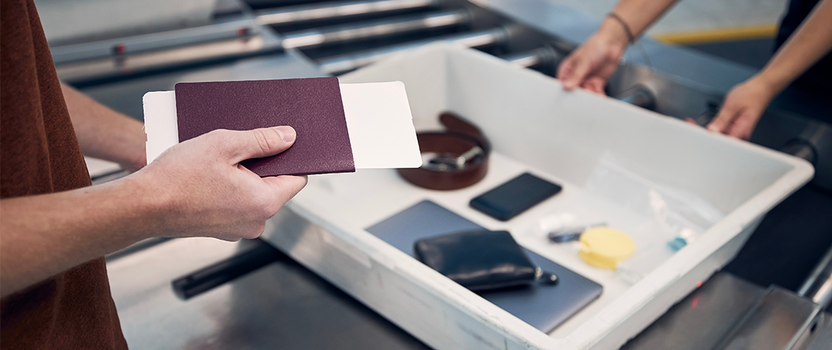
**Can you tell how far the black smartphone @ (515, 196) is from the camera?
1: 33.5 cm
2: 103.9 cm
3: 59.0 cm**
2

**Can you tell how far the metal roller @ (374, 30) is from the camera?
1: 258.7 cm
2: 148.4 cm
3: 451.0 cm**
2

**Can you tell how far the clear plastic bag @ (646, 215) is from the camera?
1: 46.4 cm
2: 101.5 cm
3: 221.9 cm**
2

**Can you tell how far the black leather wallet @ (480, 260) is from the camera?
1: 82.7 cm
2: 11.0 cm
3: 42.3 cm
4: 21.6 cm**
1

